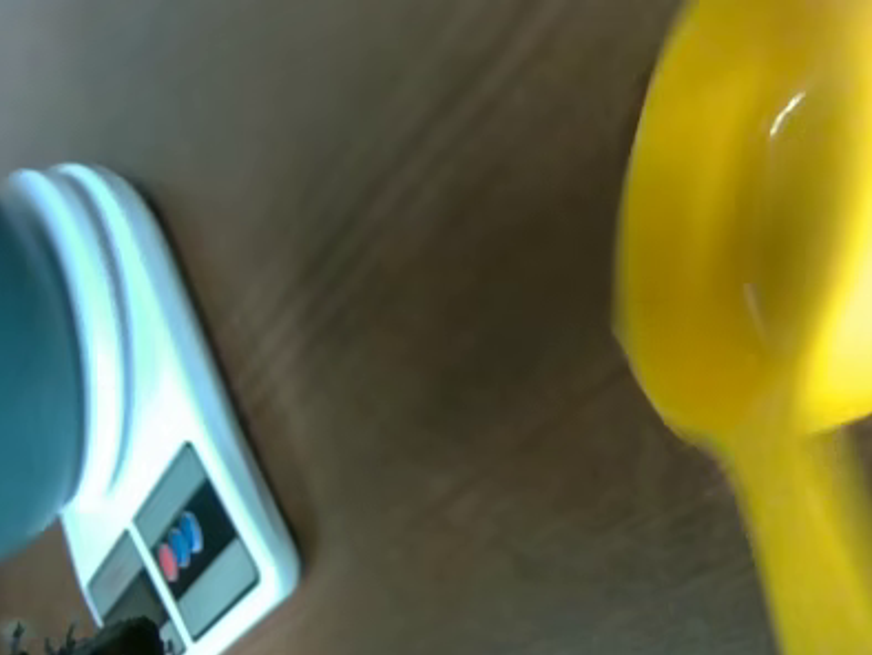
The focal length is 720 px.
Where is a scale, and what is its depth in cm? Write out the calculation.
Position in the image: (184, 560)
Opposite edges: (20, 171), (224, 652)
Size in pixels = sqrt((224 - 20)**2 + (652 - 171)**2) = 522 px
True size ~ 20.2 cm
Depth = focal length * true size / size in pixels = 720 * 20.2 / 522 = 27.9 cm
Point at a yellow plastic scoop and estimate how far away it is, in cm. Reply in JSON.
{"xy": [835, 178], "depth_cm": 12.0}
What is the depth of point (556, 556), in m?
0.173
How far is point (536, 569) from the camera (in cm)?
17.7
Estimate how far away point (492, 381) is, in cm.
18.2
